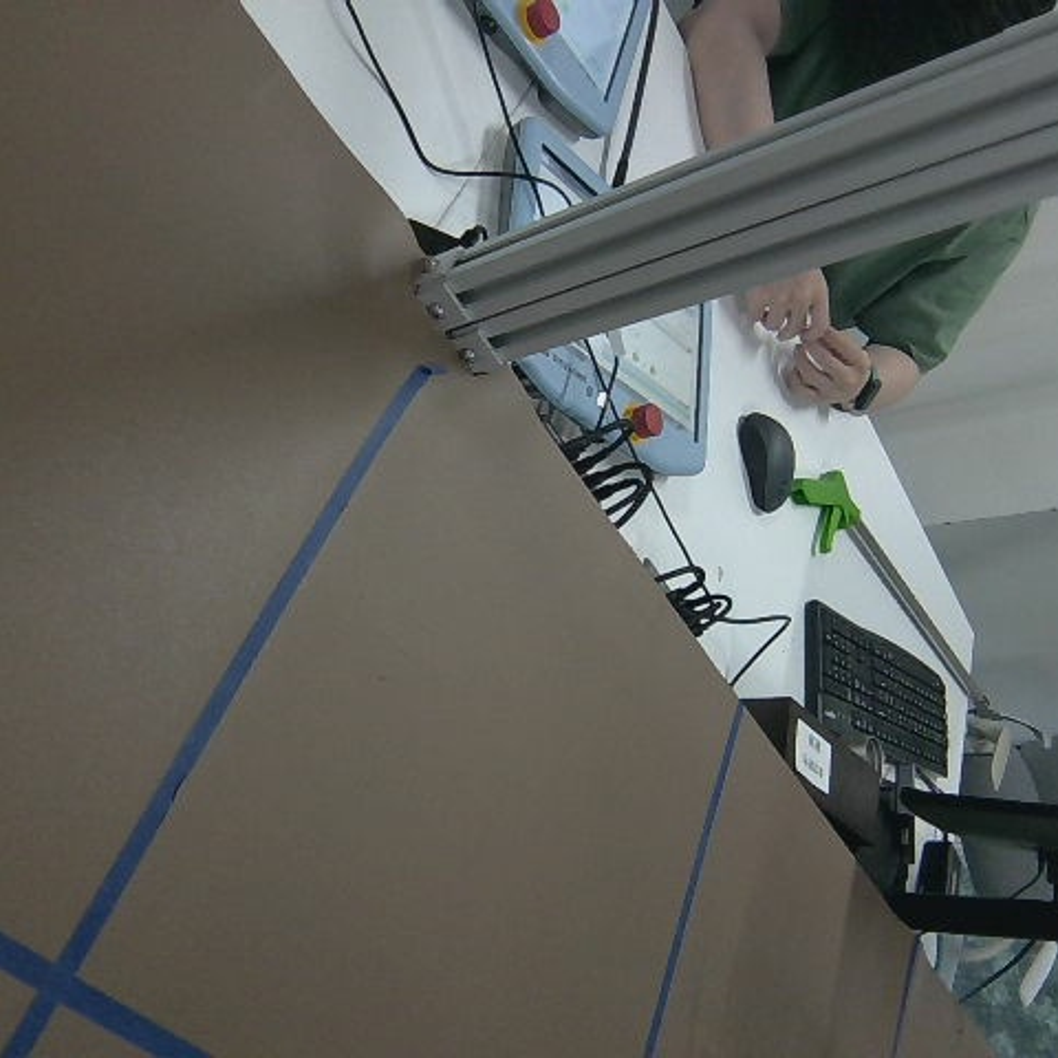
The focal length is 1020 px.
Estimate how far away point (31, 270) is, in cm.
40.1
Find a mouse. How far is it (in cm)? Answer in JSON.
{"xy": [768, 450], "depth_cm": 108.8}
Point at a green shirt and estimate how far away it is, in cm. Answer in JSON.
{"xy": [915, 292], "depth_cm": 135.0}
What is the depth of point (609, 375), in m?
0.860
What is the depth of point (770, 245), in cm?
46.9
